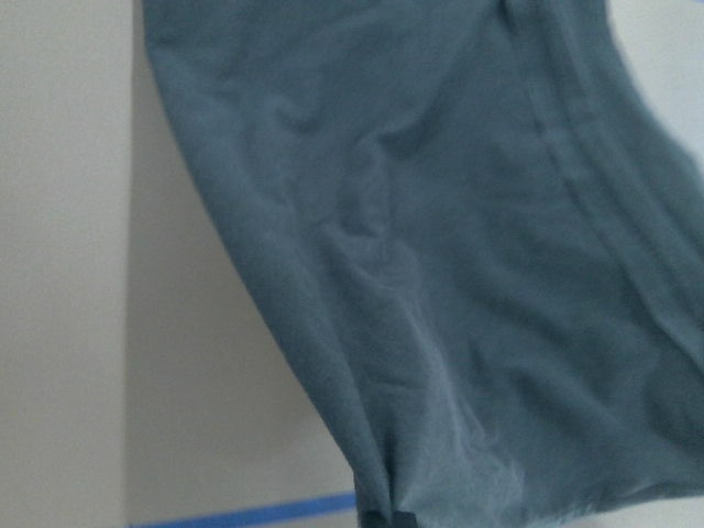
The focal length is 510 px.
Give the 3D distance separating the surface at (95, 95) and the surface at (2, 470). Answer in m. About 0.225 m.
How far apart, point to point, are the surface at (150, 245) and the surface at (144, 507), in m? About 0.154 m.
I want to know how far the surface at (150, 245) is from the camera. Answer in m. About 0.316 m.
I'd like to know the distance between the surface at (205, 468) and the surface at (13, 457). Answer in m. About 0.104 m.
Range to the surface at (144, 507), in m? About 0.296 m.
